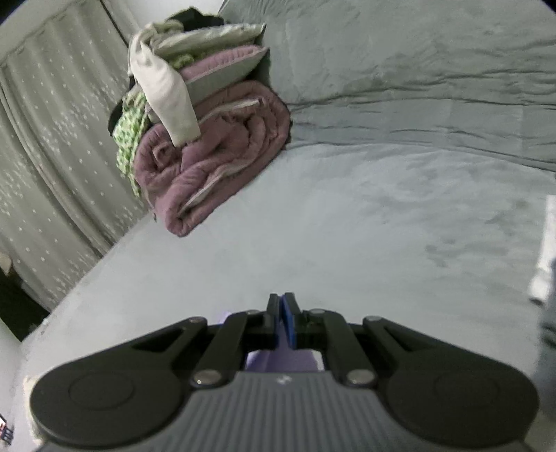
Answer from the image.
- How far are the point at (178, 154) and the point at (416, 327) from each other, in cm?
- 72.0cm
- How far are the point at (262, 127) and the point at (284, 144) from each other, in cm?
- 9.4cm
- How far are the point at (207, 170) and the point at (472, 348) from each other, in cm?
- 71.9cm
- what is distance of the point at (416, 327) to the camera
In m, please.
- 0.216m
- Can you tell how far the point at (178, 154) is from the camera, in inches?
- 26.8in
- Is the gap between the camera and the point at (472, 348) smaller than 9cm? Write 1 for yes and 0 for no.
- 0
